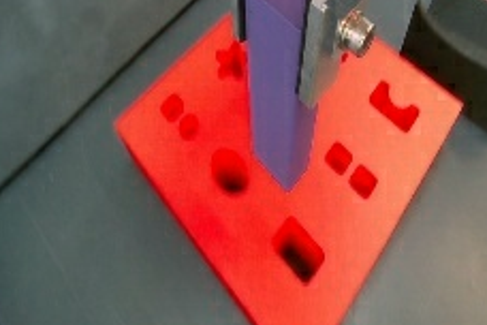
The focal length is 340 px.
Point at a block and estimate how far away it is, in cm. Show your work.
Position in the image: (240, 225)
Edge pixels: (139, 96), (386, 240)
Size in the image = √((386 - 139)² + (240 - 96)²) = 286 px
Physical size ≈ 23.7 cm
Depth = focal length × physical size / size in the image = 340 × 23.7 / 286 = 28.2 cm
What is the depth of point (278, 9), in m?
0.13
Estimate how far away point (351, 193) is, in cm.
26.8
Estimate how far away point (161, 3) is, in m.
0.42
